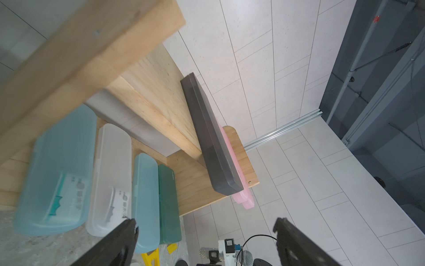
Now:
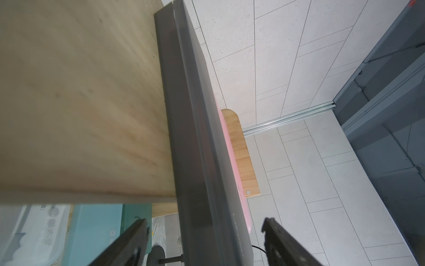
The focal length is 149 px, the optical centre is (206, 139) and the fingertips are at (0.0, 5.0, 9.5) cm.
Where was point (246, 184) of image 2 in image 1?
[248, 177]
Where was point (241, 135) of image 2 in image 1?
[240, 144]
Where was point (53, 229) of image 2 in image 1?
[125, 208]
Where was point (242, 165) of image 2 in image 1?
[243, 164]
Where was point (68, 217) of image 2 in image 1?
[132, 202]
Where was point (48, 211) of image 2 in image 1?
[122, 197]
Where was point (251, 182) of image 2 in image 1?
[251, 174]
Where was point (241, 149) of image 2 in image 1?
[240, 152]
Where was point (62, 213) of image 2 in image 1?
[128, 199]
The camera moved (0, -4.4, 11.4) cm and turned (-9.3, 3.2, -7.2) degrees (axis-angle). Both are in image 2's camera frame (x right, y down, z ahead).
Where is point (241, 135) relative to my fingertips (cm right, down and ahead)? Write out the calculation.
In image 1: (240, 144)
Lens distortion: small, but non-square pixels can throw off triangulation
Depth ≈ 32.5 cm
Right of the camera ≈ 7.7 cm
Down from the camera ≈ -0.7 cm
From the fingertips = (right, down, depth) − fingertips = (7.7, -0.7, 32.5) − (0.0, 5.0, 9.5) = (7.7, -5.7, 23.0) cm
Would closing now pinch that exact spot? no
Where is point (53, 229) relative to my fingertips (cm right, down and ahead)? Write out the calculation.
In image 1: (125, 208)
Lens distortion: small
With the camera's turn undone = (125, 208) rotated by (9.3, -3.2, 7.2) degrees = (112, 172)
Shift in x = 112 − 53 = 59 px
Pixels from centre = 112 − 206 = -94 px
Depth = (focal length × move right − pixels from centre × move ahead) / shift = (149 × 0 − (-94) × 11.4) / 59 = (0 − (-1071.6)) / 59 = 1071.6 / 59 = 18.2 cm
Right of the camera ≈ -18.9 cm
Down from the camera ≈ 10.4 cm
From the fingertips = (right, down, depth) − fingertips = (-18.9, 10.4, 18.2) − (0.0, 5.0, 9.5) = (-18.9, 5.4, 8.7) cm
Would closing now pinch that exact spot? no
